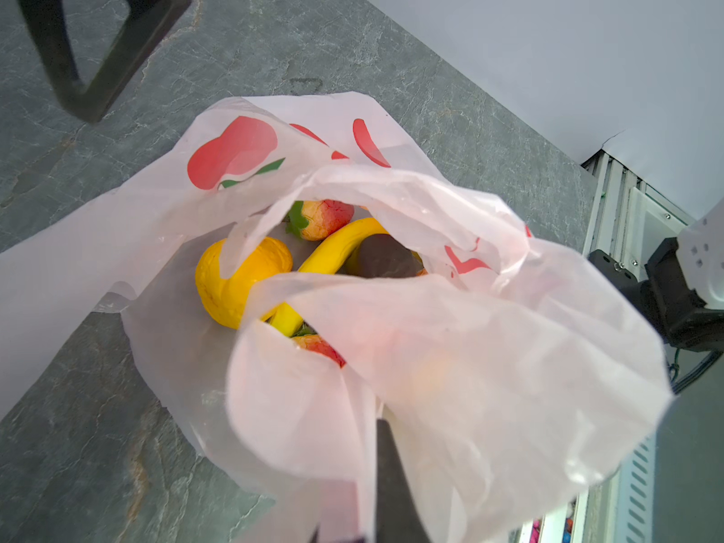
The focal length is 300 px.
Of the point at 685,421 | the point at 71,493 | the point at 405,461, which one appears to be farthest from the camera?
the point at 685,421

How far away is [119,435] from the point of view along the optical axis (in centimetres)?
20.4

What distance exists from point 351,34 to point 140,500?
21.39 inches

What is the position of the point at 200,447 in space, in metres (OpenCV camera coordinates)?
(-0.112, 0.115, 0.213)

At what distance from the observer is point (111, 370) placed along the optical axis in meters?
0.21

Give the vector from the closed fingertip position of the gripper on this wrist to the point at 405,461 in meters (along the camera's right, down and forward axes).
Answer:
(0.015, 0.012, 0.010)

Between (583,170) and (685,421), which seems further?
(583,170)

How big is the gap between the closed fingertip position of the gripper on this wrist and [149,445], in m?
0.19

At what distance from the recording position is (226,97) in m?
0.33

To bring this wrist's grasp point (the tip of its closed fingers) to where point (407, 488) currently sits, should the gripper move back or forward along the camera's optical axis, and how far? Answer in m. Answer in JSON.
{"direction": "back", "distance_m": 0.028}

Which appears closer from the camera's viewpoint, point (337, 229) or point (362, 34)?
point (337, 229)

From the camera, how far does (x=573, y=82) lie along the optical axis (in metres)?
0.47

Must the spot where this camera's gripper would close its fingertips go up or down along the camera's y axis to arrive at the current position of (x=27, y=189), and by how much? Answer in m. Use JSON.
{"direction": "up", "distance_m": 0.111}

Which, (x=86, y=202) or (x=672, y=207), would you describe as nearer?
(x=86, y=202)

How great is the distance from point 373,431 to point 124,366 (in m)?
0.22

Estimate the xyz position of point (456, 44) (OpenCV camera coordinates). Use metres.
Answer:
(0.153, -0.343, 0.488)

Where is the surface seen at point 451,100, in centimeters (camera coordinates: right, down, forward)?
(13.6, -24.1, 45.7)

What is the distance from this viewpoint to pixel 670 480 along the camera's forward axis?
12.52 inches

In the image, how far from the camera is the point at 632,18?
39.2cm

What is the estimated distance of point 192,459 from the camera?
0.21m

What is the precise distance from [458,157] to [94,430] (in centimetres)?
44.4

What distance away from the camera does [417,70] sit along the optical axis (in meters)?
0.46

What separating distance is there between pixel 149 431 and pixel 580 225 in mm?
532

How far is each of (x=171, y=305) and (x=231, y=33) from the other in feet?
1.08

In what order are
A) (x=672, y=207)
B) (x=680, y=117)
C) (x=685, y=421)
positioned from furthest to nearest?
(x=672, y=207), (x=680, y=117), (x=685, y=421)

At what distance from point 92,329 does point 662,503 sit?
52.9 centimetres

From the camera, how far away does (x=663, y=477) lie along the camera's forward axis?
317 mm
